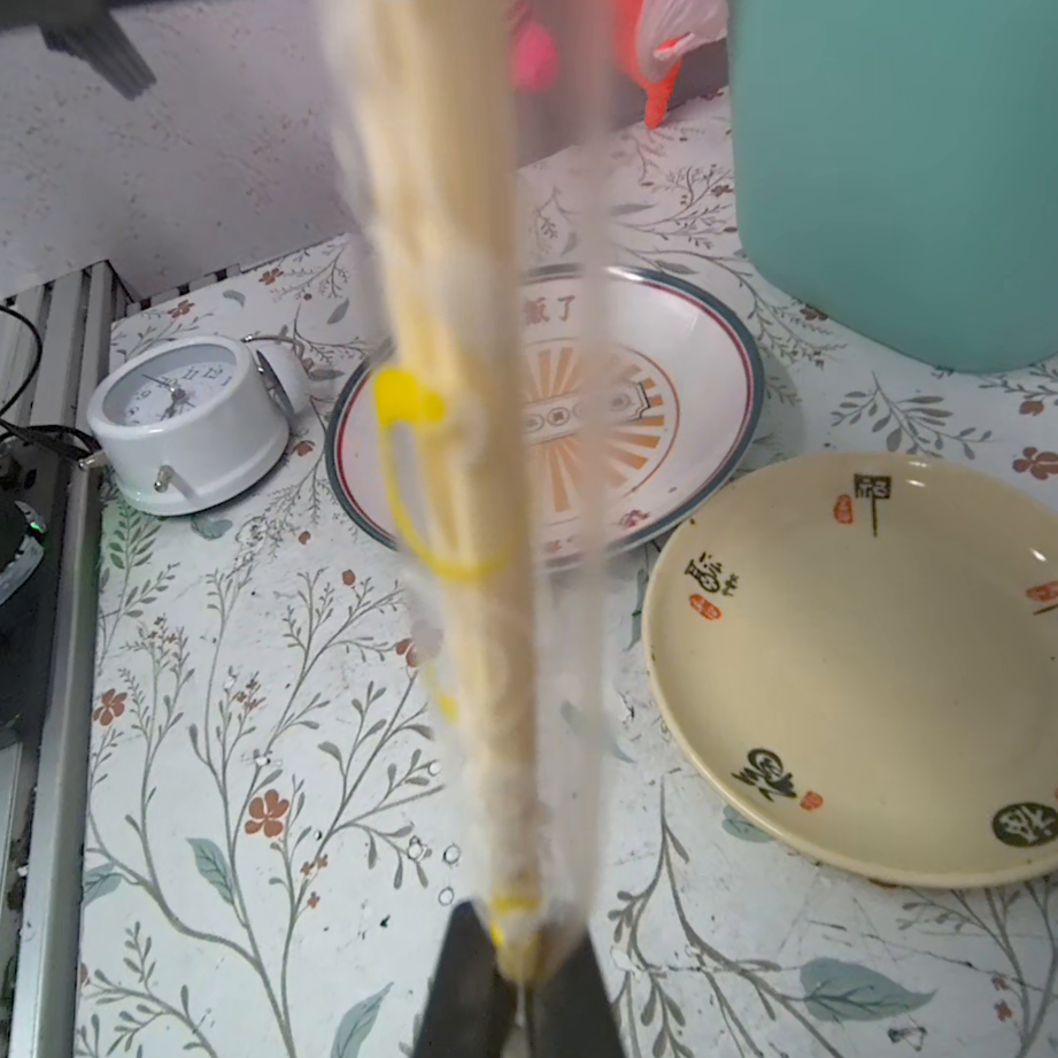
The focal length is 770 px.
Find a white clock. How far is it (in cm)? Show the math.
Pixel: (188, 423)
Edges: (109, 464), (301, 366)
Size in the image = sqrt((301 - 109)**2 + (464 - 366)**2) = 216 px
Actual size ~ 10.1 cm
Depth = focal length * actual size / size in the image = 770 * 10.1 / 216 = 36.0 cm
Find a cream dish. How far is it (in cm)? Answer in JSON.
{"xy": [904, 662], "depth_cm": 25.6}
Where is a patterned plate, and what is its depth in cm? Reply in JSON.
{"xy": [689, 399], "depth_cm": 35.2}
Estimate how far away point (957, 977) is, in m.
0.199
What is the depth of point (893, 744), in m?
0.239
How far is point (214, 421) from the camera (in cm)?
35.7
